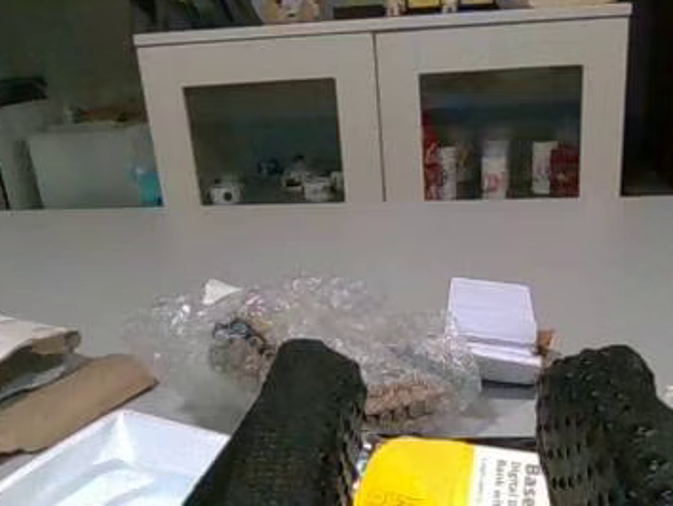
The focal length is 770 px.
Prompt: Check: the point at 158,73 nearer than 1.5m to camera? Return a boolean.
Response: True

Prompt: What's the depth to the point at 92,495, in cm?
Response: Around 31.1cm.

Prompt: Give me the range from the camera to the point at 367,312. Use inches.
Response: 13.7in, roughly.

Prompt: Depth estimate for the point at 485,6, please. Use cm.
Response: Roughly 137.2cm.

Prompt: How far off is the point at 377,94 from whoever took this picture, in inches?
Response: About 46.5in.

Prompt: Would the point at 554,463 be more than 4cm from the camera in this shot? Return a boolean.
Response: True

